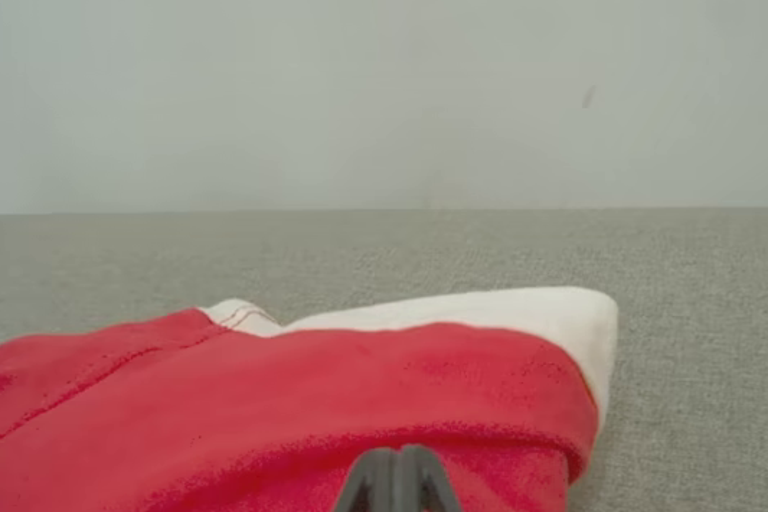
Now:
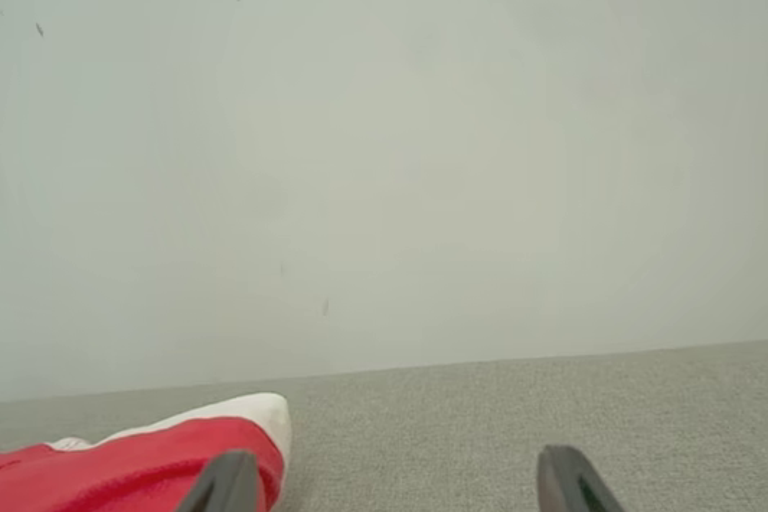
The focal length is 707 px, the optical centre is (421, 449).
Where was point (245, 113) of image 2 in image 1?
out of view
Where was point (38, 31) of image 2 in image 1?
out of view
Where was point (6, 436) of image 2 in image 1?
[167, 270]
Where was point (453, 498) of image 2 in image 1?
out of view
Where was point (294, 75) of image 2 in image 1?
out of view
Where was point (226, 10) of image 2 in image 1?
out of view
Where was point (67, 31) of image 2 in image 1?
out of view
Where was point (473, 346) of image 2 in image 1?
out of view
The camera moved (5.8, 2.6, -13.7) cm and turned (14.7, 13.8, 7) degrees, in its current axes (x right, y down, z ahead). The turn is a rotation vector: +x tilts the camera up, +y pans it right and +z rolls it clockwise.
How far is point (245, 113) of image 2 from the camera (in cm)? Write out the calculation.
Same point in image 1: out of view, so can't triangulate
Estimated depth ~ 55.8 cm
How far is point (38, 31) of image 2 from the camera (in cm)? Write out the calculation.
Same point in image 1: out of view, so can't triangulate
Estimated depth ~ 54.4 cm
